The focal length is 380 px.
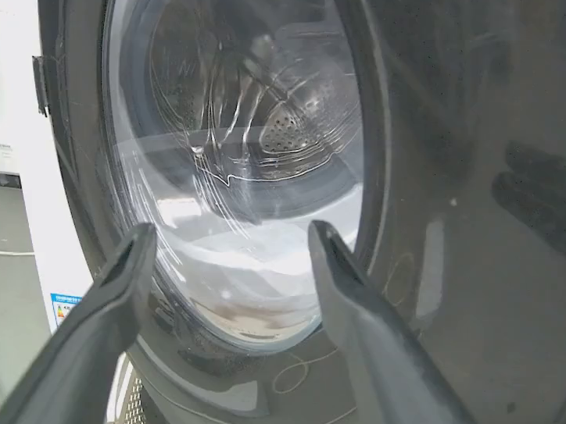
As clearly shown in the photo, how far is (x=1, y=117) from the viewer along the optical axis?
964 millimetres

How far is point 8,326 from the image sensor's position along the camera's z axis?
2.140 feet

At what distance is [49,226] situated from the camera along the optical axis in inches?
19.44

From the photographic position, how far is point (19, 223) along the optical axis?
919 mm

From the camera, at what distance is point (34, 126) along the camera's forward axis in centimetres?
42.4

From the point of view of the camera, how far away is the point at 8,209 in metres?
0.969

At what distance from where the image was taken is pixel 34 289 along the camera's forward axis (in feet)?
2.416

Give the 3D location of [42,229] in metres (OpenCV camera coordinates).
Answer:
(-0.335, 0.025, 0.496)

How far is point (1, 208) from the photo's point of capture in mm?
964

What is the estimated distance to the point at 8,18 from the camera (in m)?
0.366

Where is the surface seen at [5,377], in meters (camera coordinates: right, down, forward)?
(-0.451, 0.272, 0.567)
